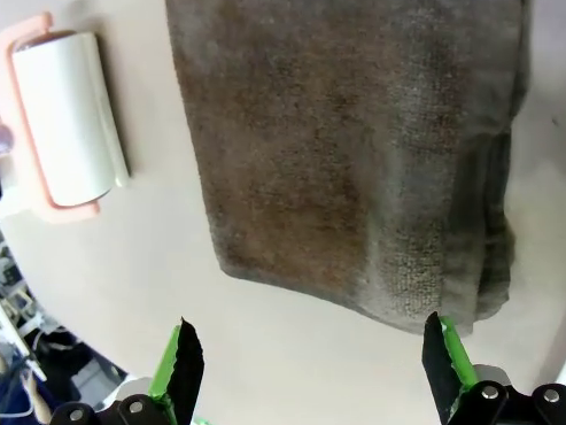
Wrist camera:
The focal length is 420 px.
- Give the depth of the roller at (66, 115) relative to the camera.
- From where the picture was taken, the roller at (66, 115) is about 8.8 inches away.
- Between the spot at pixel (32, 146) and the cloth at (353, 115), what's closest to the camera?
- In this photo, of the spot at pixel (32, 146) and the cloth at (353, 115), the one closer to the camera is the cloth at (353, 115).
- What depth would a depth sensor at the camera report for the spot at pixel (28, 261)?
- From the lens, the spot at pixel (28, 261) is about 22.7 inches away.
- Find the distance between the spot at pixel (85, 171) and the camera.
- In this image, the depth of the spot at pixel (85, 171) is roughly 9.5 inches.
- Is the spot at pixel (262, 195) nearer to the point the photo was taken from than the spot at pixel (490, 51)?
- no
